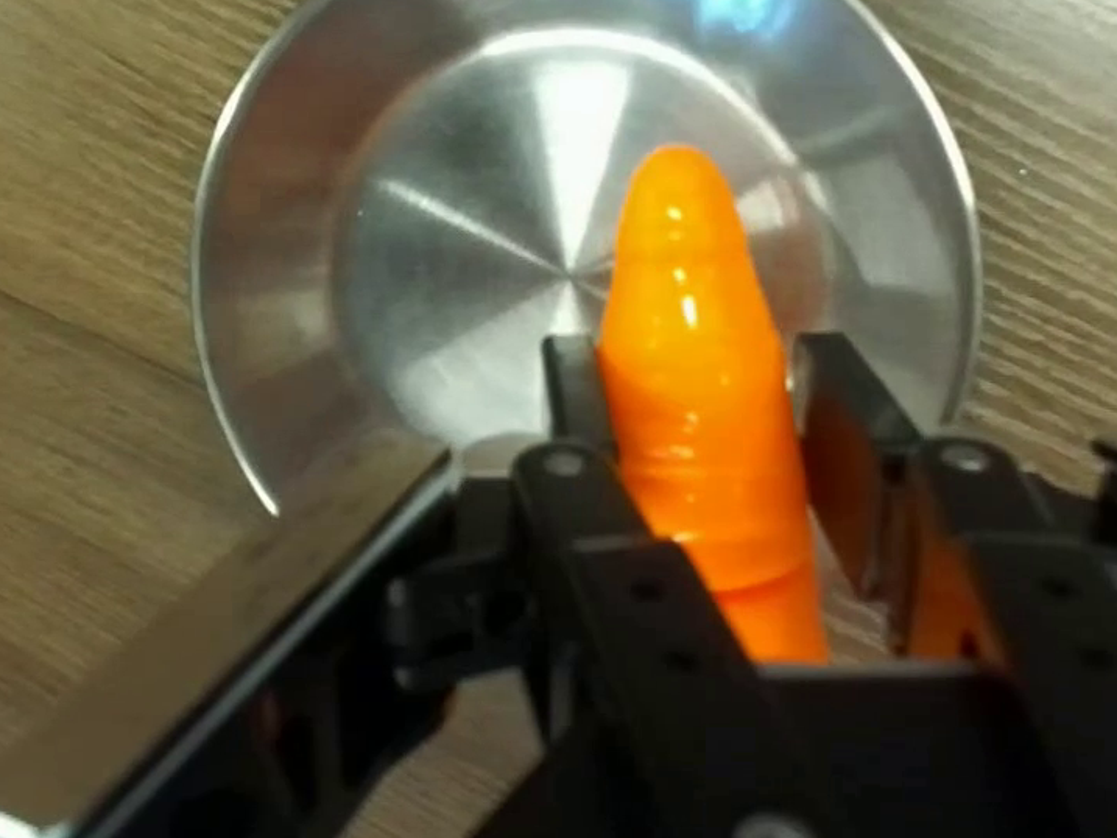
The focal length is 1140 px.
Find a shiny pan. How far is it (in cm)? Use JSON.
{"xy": [460, 259], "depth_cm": 22.6}
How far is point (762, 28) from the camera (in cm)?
20.0
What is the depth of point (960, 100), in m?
0.215
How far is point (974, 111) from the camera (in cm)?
21.4
